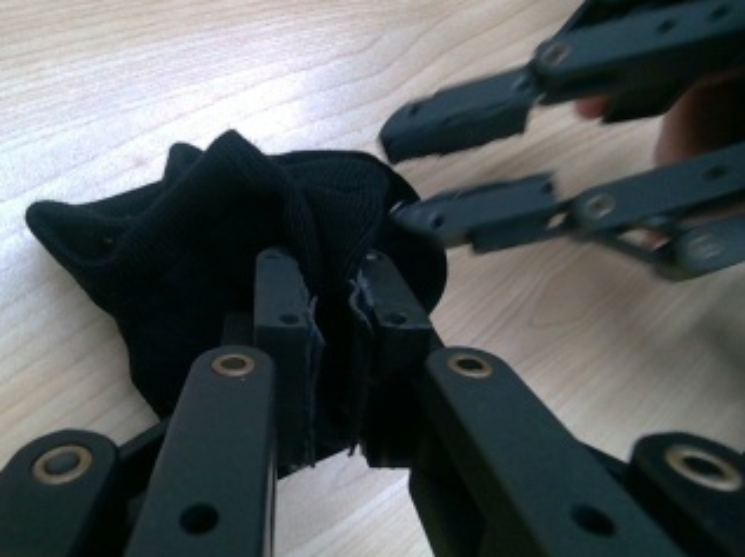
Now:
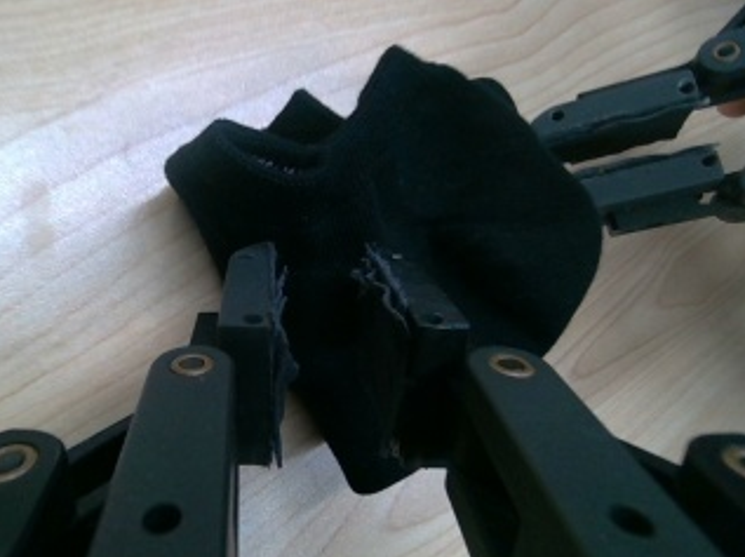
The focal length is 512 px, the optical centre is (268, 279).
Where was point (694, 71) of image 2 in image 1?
moved
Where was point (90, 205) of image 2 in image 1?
out of view
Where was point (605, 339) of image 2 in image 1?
hidden
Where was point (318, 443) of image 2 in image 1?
hidden
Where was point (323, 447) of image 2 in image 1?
hidden
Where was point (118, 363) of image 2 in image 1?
out of view
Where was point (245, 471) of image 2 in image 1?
hidden
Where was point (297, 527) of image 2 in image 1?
out of view
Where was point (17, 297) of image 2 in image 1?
out of view
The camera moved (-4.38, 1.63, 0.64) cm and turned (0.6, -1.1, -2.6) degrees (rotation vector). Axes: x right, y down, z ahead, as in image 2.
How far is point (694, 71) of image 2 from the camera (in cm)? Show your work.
Match in image 1: it moved, so can't triangulate
Depth: about 14.0 cm
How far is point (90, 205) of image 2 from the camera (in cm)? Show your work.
Match in image 1: out of view, so can't triangulate
Depth: about 11.7 cm
